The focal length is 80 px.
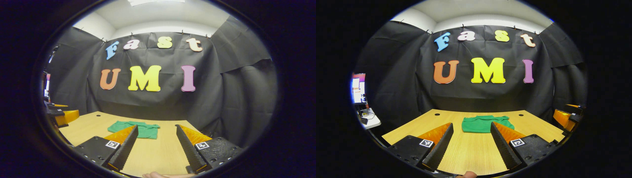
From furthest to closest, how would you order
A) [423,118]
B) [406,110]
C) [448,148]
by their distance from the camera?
1. [406,110]
2. [423,118]
3. [448,148]

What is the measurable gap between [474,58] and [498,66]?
0.255 metres

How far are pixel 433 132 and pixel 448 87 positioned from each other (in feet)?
2.394

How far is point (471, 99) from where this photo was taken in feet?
2.490

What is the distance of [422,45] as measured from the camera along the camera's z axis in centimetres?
78.2

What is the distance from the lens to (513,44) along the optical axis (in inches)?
27.93

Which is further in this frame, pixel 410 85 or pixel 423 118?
pixel 410 85

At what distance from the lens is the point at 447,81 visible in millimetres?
793

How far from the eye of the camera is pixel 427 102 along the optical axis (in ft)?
2.651

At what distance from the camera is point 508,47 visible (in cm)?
72.5

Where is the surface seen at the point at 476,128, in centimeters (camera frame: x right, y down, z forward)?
(1.8, 29.2, 46.7)

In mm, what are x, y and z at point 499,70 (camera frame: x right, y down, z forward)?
(243, -200, 724)

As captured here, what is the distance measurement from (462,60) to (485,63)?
0.254 metres

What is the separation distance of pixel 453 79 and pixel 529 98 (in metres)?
0.829

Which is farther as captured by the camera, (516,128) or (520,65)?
(520,65)

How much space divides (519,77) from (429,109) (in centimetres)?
106.8

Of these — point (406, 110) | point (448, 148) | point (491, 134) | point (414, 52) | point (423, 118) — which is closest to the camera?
point (448, 148)

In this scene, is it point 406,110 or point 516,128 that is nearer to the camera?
point 516,128

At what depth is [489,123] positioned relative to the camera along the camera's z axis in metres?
0.520

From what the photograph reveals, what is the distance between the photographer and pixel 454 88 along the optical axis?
30.77 inches

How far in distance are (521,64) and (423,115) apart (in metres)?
1.107

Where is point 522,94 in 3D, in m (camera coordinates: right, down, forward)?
(0.501, 0.063, 0.715)

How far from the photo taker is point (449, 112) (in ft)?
2.387
